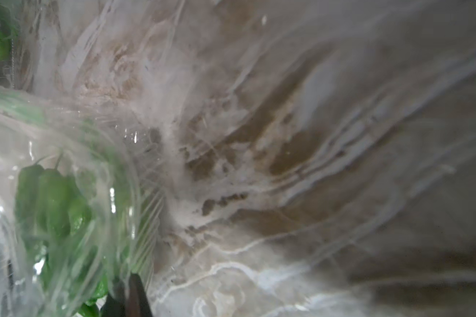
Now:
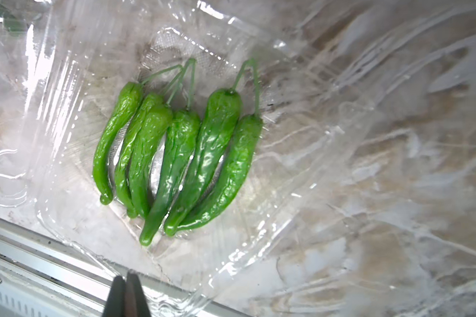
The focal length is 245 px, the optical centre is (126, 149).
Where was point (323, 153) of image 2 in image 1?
[313, 280]
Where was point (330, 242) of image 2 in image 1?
out of view
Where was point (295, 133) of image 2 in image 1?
[261, 241]
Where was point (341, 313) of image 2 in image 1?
out of view
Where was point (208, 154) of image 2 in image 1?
moved
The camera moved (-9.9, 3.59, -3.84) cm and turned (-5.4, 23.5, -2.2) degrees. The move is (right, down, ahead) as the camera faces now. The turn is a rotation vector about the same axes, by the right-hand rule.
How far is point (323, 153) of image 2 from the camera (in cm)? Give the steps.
Same point in image 1: (313, 280)
Lens distortion: small, but non-square pixels can throw off triangulation
Estimated depth ≈ 15.4 cm
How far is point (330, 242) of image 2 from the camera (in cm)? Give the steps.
Same point in image 1: out of view, so can't triangulate
Estimated depth ≈ 16.8 cm
